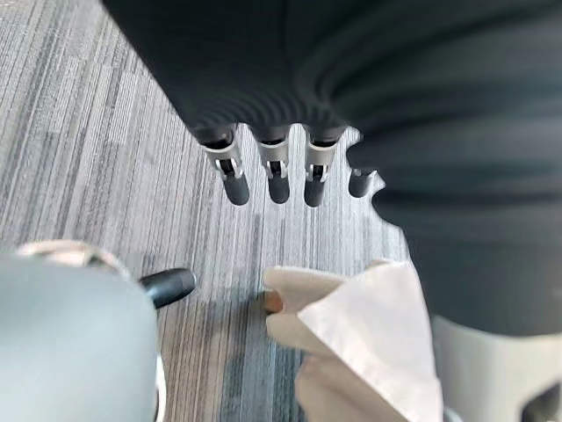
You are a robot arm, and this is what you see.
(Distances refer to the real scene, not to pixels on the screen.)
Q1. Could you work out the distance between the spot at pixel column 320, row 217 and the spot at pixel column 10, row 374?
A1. 25.3 in.

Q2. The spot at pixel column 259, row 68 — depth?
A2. 2.6 in.

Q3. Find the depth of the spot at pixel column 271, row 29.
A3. 2.2 in.

